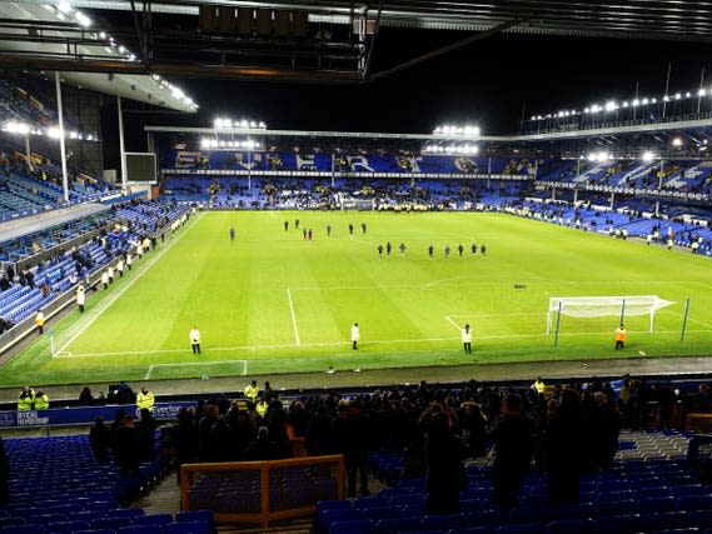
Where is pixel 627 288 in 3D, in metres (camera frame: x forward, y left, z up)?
(30.45, -14.94, -1.17)

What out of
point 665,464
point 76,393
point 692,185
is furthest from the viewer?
point 692,185

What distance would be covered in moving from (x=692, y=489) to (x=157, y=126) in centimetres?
8300

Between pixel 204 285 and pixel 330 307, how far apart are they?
8.17 metres

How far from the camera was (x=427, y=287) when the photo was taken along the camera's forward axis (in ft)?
99.8

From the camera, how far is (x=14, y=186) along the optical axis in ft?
135

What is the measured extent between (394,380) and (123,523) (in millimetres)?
12630

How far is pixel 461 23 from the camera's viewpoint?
38.6 feet

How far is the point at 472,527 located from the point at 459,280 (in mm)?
27884

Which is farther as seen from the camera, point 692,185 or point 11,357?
point 692,185

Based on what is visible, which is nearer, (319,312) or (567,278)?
(319,312)

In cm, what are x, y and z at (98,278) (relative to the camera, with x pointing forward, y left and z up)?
(3143, 1456, -64)

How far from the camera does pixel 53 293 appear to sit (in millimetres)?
26880

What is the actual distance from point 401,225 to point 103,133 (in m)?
36.5

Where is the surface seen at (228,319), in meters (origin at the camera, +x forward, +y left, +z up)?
(24.05, 5.52, -2.28)

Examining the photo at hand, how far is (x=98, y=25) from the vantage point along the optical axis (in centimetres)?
891

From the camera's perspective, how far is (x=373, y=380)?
57.9ft

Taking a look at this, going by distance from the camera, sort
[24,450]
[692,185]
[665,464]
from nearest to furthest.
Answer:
[665,464] → [24,450] → [692,185]

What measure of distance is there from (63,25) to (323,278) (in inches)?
931

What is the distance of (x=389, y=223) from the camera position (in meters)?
62.4

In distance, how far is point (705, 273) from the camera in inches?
1417

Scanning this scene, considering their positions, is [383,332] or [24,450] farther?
[383,332]

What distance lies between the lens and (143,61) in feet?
27.9
